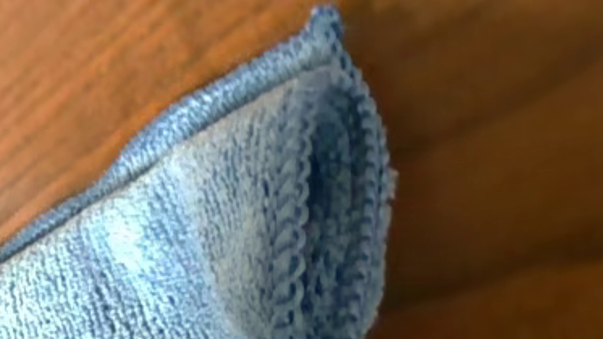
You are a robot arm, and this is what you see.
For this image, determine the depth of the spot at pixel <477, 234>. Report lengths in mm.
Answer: Roughly 86 mm.
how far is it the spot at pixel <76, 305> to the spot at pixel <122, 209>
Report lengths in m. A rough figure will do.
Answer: Just about 0.03 m.
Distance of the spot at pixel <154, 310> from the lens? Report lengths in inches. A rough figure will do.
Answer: 4 in from the camera.
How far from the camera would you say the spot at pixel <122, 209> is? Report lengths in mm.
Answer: The depth is 114 mm.
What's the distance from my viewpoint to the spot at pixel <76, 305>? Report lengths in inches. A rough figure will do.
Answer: 5 in or so.
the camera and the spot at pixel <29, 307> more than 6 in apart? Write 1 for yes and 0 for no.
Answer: 0
